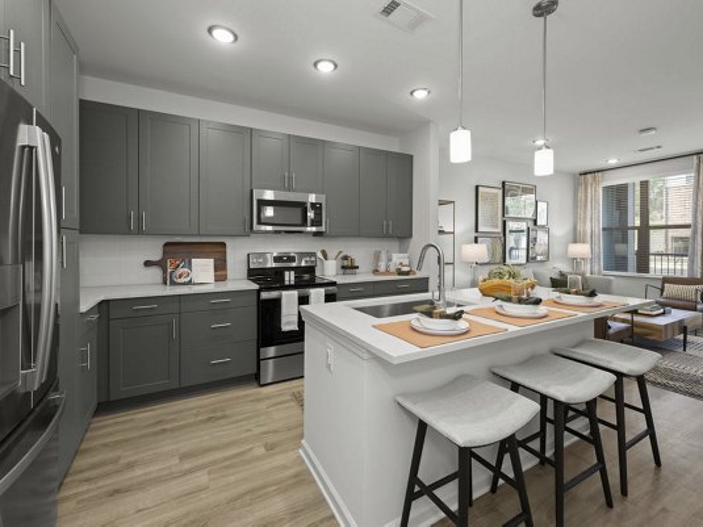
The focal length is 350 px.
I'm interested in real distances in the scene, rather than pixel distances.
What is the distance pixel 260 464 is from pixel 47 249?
159 cm

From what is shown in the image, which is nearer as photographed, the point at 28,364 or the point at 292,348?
the point at 28,364

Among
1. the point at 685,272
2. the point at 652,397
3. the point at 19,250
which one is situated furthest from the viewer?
the point at 685,272

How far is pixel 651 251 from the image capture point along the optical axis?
234 inches

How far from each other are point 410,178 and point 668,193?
4.87 meters

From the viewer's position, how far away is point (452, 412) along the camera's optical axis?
1287 mm

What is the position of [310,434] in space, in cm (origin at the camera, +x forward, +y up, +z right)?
(201, -99, -23)

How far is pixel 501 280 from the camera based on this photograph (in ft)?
7.62

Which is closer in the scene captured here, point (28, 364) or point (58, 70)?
point (28, 364)

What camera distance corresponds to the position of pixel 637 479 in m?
1.83

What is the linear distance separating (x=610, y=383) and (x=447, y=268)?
3573mm

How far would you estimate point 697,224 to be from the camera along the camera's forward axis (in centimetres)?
511

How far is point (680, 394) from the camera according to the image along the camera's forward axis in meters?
2.82

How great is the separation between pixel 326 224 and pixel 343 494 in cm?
262

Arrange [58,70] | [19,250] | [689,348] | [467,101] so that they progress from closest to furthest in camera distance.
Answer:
1. [19,250]
2. [58,70]
3. [467,101]
4. [689,348]

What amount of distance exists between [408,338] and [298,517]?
3.44 ft

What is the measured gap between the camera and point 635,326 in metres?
3.83

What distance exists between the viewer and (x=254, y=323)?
122 inches

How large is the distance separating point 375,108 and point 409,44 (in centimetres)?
116

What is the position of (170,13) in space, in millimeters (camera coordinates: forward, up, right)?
(2189, 1550, -1121)

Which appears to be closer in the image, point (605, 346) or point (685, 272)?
point (605, 346)

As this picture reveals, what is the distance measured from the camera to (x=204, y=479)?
1935 mm

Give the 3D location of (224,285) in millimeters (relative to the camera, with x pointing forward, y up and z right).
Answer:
(3169, -202, -1146)
